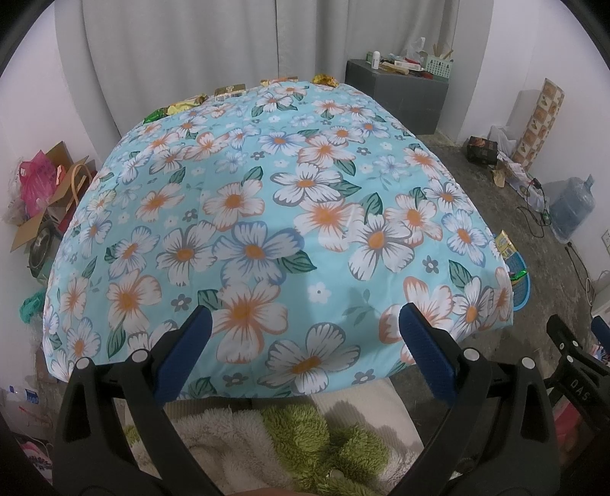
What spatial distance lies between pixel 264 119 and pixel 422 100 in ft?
3.857

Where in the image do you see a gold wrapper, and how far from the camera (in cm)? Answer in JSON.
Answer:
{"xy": [325, 79], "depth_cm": 45.1}

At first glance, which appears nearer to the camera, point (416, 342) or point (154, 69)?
point (416, 342)

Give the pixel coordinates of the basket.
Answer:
[520, 282]

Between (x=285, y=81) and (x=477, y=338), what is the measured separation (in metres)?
0.922

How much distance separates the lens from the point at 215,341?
0.143 metres

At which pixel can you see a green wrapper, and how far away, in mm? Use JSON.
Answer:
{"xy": [155, 114], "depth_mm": 411}

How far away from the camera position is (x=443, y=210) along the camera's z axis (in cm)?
22.7

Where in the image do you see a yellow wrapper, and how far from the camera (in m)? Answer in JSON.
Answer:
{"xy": [187, 105], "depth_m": 0.403}

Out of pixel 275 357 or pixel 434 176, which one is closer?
pixel 275 357

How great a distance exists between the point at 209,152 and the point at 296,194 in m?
0.156

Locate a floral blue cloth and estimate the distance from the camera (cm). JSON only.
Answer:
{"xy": [266, 213], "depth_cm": 21.7}

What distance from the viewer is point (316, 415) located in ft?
0.500

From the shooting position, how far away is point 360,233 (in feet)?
0.670

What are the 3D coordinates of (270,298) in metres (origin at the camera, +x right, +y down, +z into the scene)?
(-0.026, 0.040, 0.166)

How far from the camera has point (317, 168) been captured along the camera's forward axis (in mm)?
257

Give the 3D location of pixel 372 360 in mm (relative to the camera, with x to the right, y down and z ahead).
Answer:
(48, 86, 152)

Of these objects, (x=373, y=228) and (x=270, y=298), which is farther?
(x=373, y=228)

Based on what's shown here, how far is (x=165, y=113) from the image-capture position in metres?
0.399

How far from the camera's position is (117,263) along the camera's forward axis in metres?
0.184

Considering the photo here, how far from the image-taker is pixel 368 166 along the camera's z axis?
0.262 meters

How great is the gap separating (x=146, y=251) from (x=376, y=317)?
0.216m

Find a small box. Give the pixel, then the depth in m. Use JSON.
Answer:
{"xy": [229, 91], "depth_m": 0.418}
